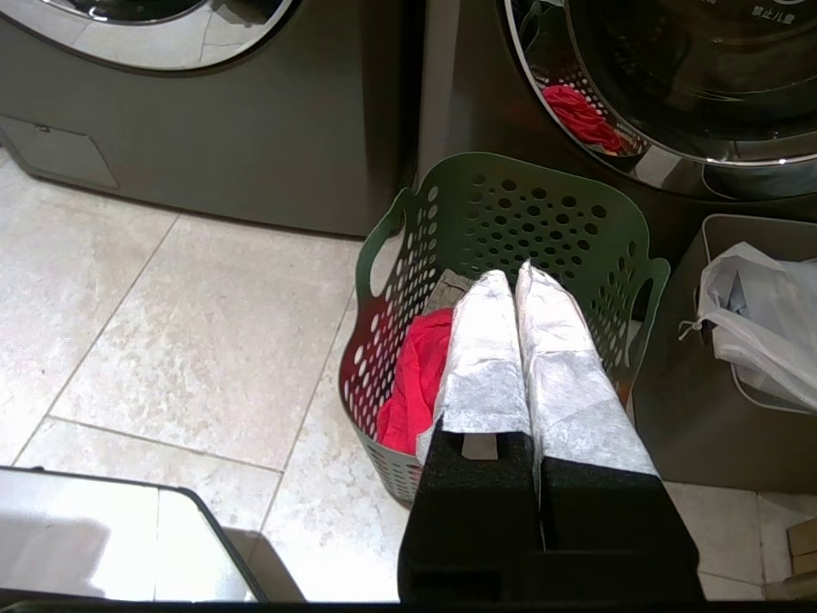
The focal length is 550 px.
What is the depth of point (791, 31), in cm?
52.7
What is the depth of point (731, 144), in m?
0.630
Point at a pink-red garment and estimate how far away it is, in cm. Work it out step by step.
Pixel: (569, 105)
Endpoints: (551, 86), (612, 152)
Apparent size = √((612 − 551)² + (152 − 86)²) = 90 px
True size ≈ 10.9 cm
Depth = focal length × true size / apparent size = 550 × 10.9 / 90 = 66.6 cm
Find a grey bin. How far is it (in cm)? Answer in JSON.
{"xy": [728, 439], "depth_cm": 65.0}
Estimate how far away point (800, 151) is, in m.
0.609
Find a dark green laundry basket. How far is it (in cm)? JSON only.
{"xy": [501, 211], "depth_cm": 73.6}
